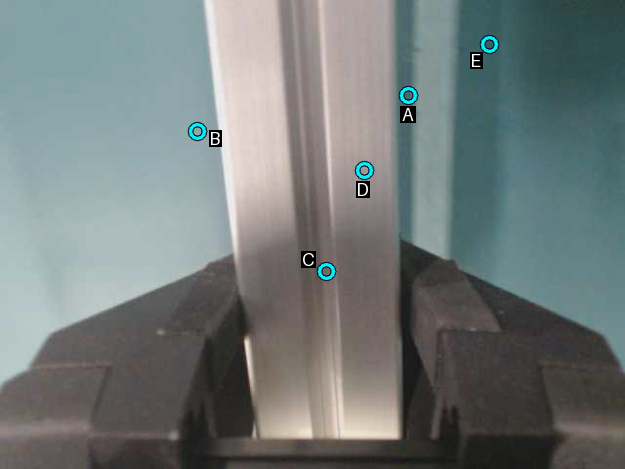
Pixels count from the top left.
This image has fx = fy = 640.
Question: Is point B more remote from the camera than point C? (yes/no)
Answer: yes

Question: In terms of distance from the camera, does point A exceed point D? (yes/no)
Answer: yes

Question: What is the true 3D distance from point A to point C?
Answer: approx. 0.129 m

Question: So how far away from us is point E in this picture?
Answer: approx. 0.206 m

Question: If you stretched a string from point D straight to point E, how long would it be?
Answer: approx. 0.135 m

